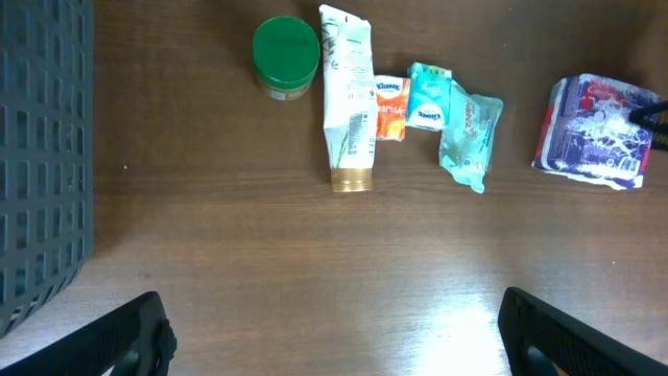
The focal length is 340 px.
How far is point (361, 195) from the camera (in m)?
0.432
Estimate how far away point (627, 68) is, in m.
0.491
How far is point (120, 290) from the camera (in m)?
0.388
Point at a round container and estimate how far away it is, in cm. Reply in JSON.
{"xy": [286, 43], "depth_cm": 32.8}
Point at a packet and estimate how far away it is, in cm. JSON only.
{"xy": [392, 87], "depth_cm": 40.7}
